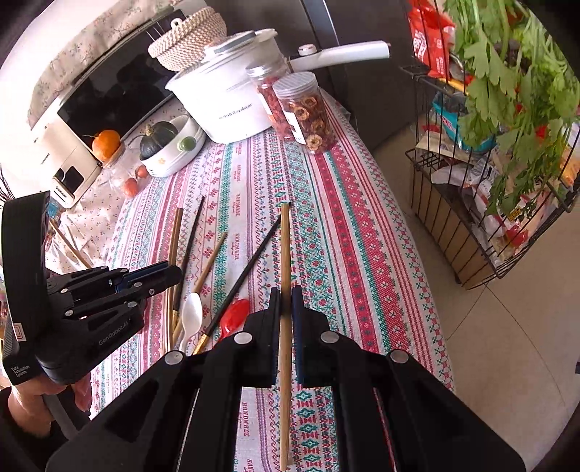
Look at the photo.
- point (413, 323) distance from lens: 6.7 in.
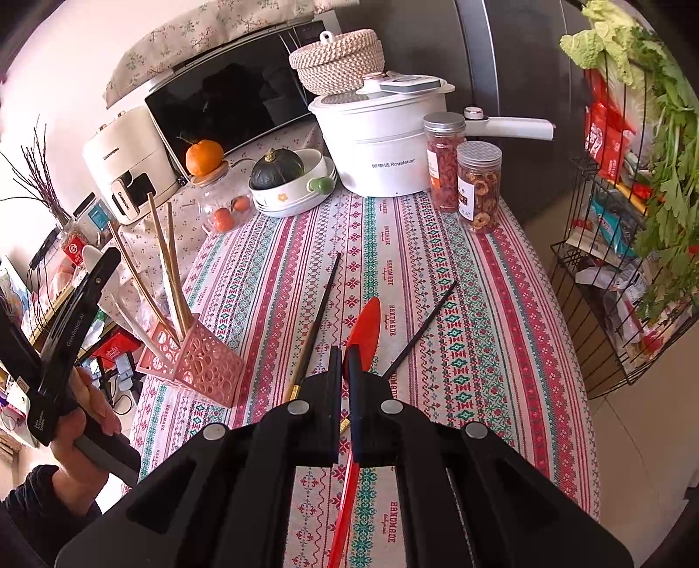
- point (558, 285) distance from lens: 16.1 in.
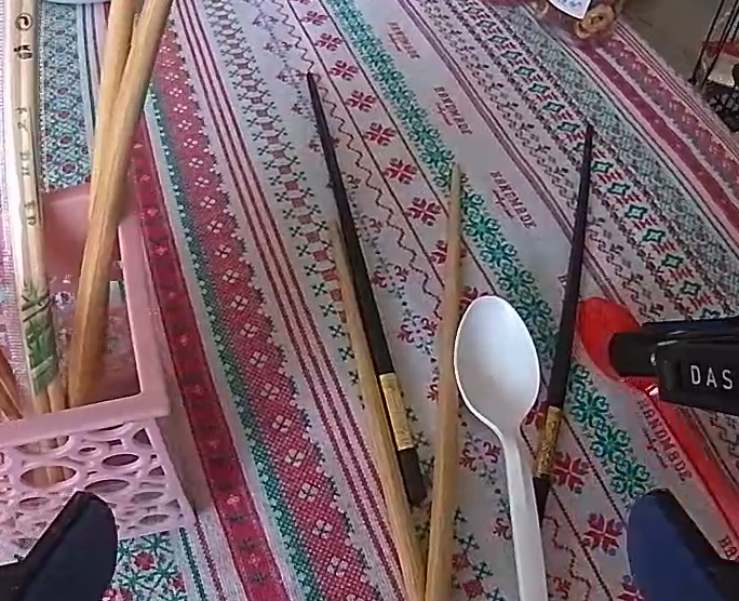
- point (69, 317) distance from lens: 7.9 in.
